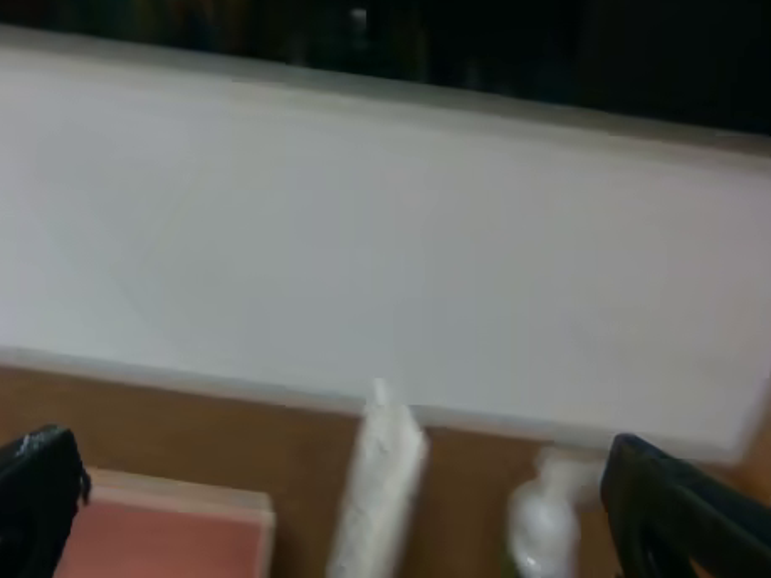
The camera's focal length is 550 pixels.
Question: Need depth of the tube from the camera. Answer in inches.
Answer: 14.9

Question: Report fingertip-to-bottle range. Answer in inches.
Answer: 14.0

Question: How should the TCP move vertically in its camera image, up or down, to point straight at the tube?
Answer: down

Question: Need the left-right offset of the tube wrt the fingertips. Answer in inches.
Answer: 1.1 right

